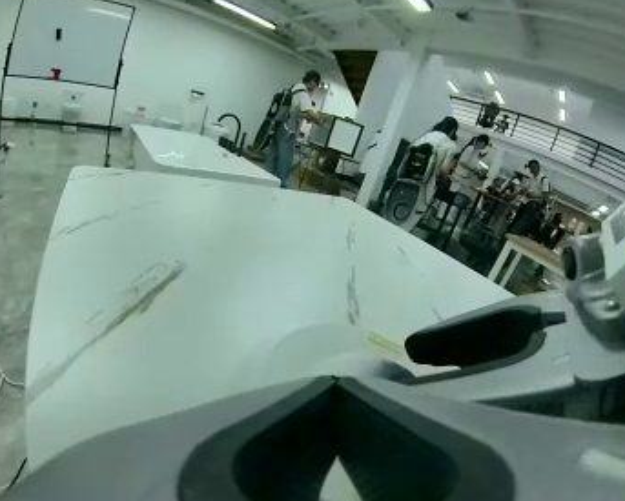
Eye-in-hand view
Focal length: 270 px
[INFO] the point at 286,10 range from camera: 3614 mm
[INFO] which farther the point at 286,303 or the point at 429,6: the point at 429,6
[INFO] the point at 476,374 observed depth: 105 mm
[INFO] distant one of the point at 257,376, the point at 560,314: the point at 257,376
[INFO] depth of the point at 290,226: 467 mm
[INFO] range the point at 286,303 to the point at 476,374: 191 mm
